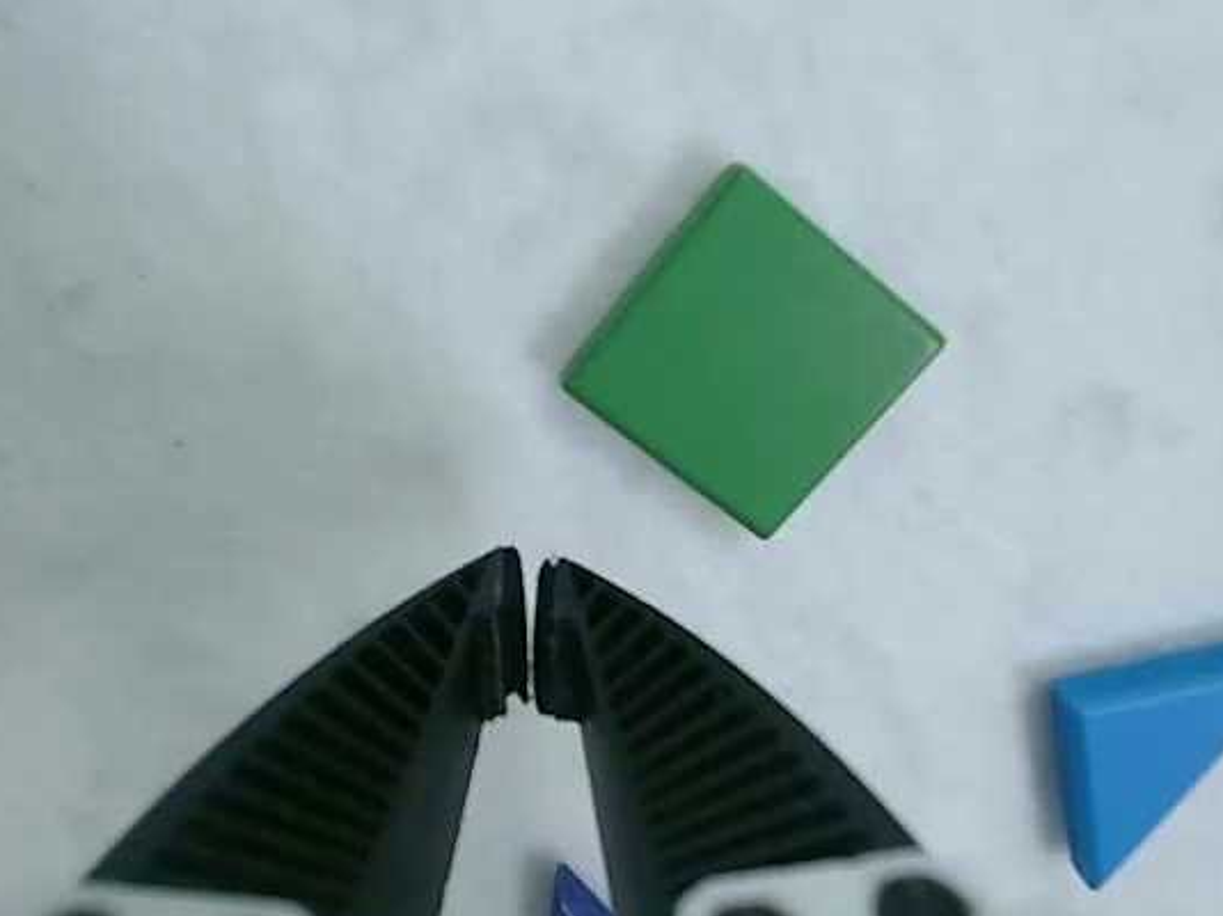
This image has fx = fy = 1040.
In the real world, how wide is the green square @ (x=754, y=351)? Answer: about 3.7 centimetres
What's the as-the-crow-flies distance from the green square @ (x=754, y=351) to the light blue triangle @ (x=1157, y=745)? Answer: about 8.7 centimetres
